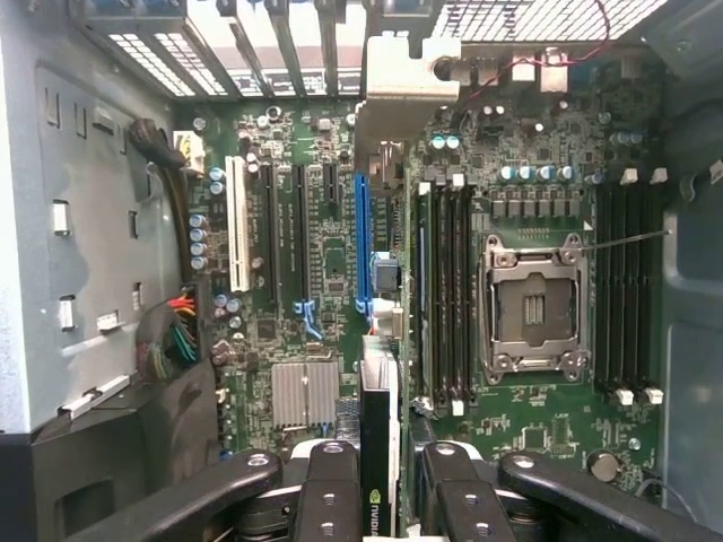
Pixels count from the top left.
which is nearer, pixel <251, 479> or pixel <270, 131>
Answer:
Pixel <251, 479>
Tell me the distance from the viewpoint to pixel <680, 364>. Write numbers in words.
Answer:
Twenty-nine centimetres
How far is pixel <43, 193> from where the picture was taken? Write numbers in words.
Answer:
Seventeen centimetres
How far away does pixel <634, 208> sit from the point where this was shot? Write numbers in words.
Answer:
Thirty centimetres
I'm wondering how far pixel <634, 208> is from pixel <680, 364>. Write numbers in words.
Answer:
Eleven centimetres
what is distance between pixel <268, 87> and pixel <270, 131>
Write numbers in words.
Answer:
Three centimetres
